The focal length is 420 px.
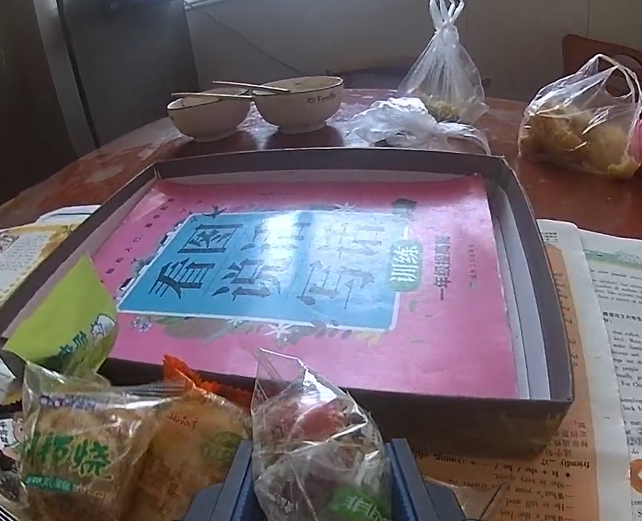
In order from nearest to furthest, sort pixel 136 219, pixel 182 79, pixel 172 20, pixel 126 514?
pixel 126 514 → pixel 136 219 → pixel 172 20 → pixel 182 79

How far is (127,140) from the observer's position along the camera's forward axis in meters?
0.643

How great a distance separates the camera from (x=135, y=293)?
9.86 inches

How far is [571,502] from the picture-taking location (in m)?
0.123

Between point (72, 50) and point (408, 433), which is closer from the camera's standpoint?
point (408, 433)

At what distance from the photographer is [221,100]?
48.8cm

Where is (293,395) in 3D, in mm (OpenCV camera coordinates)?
(-8, 37, 112)

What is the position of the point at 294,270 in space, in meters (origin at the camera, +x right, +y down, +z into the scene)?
(-0.015, 0.006, 0.246)

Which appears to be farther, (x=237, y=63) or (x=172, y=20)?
(x=237, y=63)

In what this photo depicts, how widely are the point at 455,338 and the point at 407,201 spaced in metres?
0.139

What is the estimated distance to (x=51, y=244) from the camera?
0.358m

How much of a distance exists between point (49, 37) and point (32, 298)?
82.5cm

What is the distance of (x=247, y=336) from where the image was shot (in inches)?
8.05

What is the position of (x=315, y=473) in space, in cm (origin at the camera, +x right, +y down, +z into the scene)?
(-0.1, 4.6, 8.3)

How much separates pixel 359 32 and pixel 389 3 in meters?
0.140

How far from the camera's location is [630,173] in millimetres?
354

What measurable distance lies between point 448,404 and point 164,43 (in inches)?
52.76

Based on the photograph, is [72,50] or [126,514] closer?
[126,514]

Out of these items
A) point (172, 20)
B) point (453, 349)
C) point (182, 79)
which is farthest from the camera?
point (182, 79)

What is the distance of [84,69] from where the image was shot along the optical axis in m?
0.827

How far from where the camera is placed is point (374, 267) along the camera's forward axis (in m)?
0.242

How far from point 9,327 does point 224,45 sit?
4.359ft

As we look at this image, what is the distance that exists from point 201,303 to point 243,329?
3.8cm
